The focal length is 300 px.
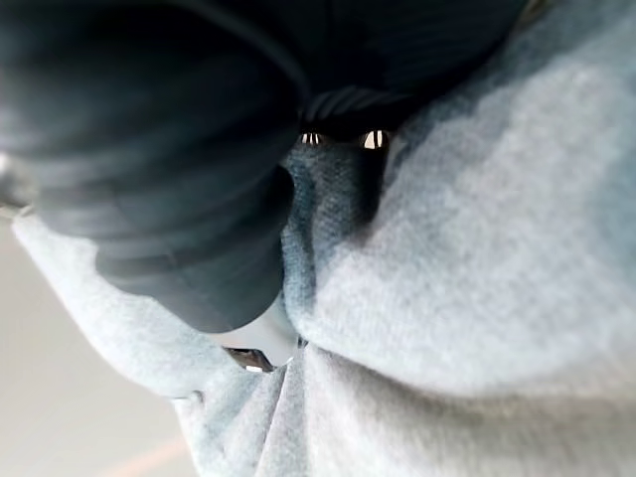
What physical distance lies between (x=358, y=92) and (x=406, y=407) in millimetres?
66

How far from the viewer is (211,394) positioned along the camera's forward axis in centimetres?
11.8

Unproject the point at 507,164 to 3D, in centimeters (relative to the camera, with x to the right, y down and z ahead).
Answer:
(3.3, -1.5, 5.1)

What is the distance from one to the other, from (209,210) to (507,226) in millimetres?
50

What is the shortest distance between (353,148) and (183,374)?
10.1 cm

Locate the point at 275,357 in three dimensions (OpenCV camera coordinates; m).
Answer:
(-0.011, 0.032, 0.090)

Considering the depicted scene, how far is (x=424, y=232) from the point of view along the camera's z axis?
6.2 centimetres

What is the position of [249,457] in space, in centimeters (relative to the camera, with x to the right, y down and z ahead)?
(-2.2, 7.4, 10.7)

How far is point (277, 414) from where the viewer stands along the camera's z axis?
96 mm

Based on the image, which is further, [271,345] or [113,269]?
[271,345]

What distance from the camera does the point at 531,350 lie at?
4.5cm

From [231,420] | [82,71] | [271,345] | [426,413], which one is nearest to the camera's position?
[82,71]

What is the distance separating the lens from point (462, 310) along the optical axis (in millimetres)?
53

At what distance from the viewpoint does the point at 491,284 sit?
5.0 centimetres

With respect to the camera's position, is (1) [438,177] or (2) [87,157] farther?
(1) [438,177]

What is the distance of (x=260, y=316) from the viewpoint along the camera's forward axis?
0.08 metres

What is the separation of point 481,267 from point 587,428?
25 mm

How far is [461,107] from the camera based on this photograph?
2.38 inches

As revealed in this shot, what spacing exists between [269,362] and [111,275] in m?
0.05

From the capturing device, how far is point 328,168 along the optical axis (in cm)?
8.2

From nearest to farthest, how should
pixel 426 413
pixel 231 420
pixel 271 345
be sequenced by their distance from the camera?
pixel 426 413
pixel 271 345
pixel 231 420

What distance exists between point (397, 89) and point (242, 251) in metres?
0.05
